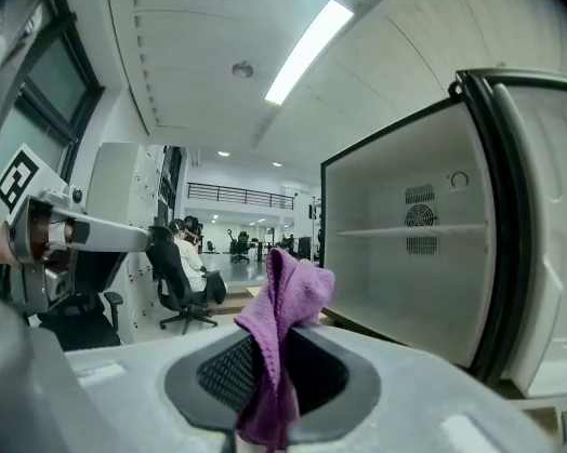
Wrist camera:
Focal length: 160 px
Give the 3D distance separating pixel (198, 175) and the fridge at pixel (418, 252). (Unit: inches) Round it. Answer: approx. 196 inches
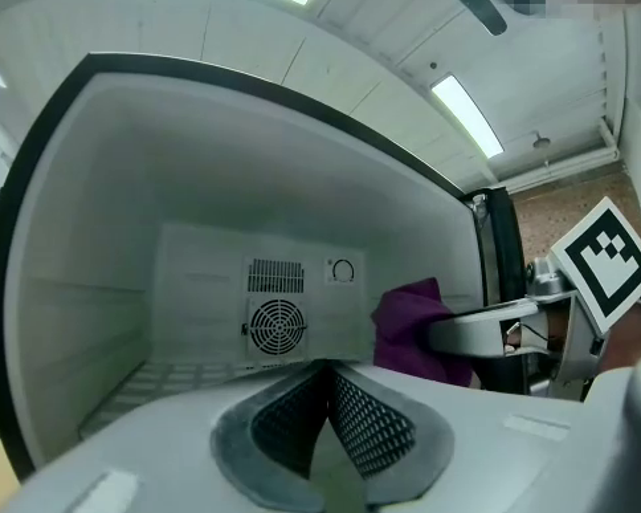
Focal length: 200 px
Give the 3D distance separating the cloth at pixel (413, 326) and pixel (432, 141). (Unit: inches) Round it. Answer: approx. 102 inches
